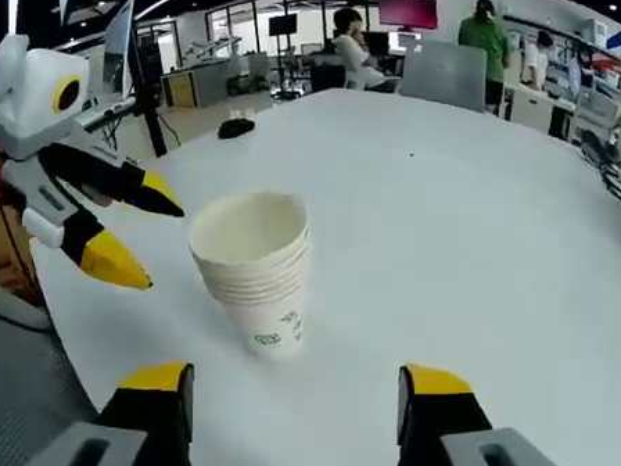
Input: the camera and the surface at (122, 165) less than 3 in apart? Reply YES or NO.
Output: NO
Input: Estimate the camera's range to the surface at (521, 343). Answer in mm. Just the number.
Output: 206
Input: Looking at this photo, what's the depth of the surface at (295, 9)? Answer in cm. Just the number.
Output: 462.2
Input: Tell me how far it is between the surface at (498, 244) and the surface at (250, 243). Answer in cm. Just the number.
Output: 30.3
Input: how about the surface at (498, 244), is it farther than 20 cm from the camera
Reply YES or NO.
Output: YES
